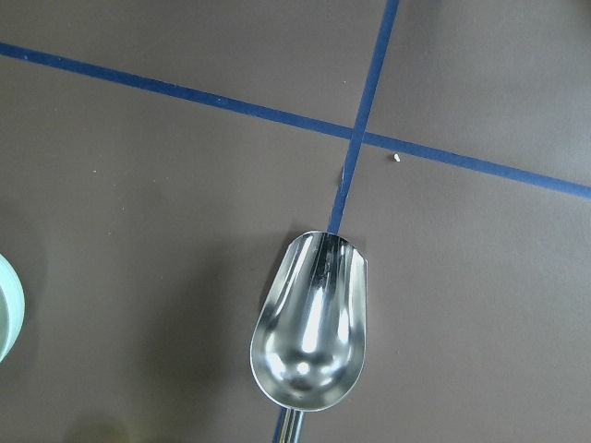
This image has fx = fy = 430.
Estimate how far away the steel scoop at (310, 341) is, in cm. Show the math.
True span ≈ 15.3 cm
Opposite edges: (287, 407), (347, 240)
Span in the image = √((347 − 287)² + (407 − 240)²) = 177 px
Distance from the camera = focal length × true span / span in the image = 430 × 15.3 / 177 = 37.2 cm
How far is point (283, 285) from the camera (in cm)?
37.2
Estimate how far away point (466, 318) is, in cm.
39.6
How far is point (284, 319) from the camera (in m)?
0.369
